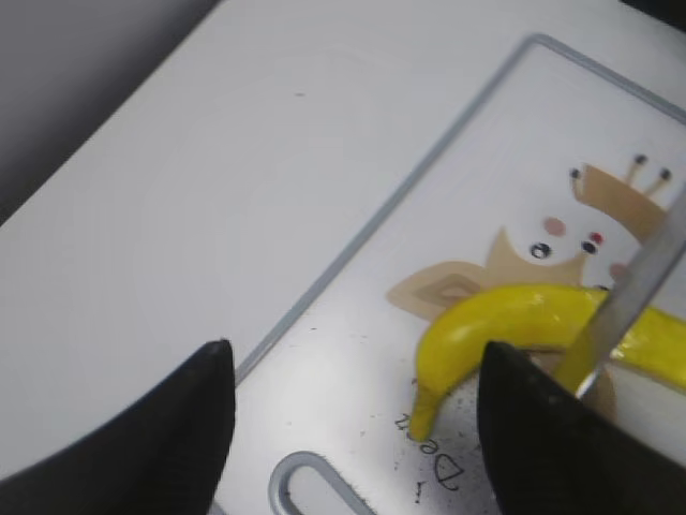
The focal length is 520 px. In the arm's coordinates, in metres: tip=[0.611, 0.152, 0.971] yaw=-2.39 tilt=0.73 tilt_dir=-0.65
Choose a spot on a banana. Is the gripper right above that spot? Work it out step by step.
Banana: at (534, 317)
Spot straight below the gripper: (397, 417)
Error right in the picture ≈ 0.073 m
Error up in the picture ≈ 0.049 m
Picture right, in the arm's axes = (cos(yaw), sin(yaw)) = (cos(-2.39), sin(-2.39)) = (-0.731, -0.683)
Picture up, in the arm's axes = (-sin(yaw), cos(yaw)) = (0.683, -0.731)
Move = error right × picture right + error up × picture up = 0.073 × (-0.731, -0.683) + 0.049 × (0.683, -0.731) = (-0.020, -0.086) m
New position = tip + move = (0.611, 0.152) + (-0.020, -0.086) = (0.591, 0.066) m
Distance to move = √((-0.020)² + (-0.086)²) = 0.088 m
Lined up (within 0.02 m)? 0.088 ≥ 0.02, so no
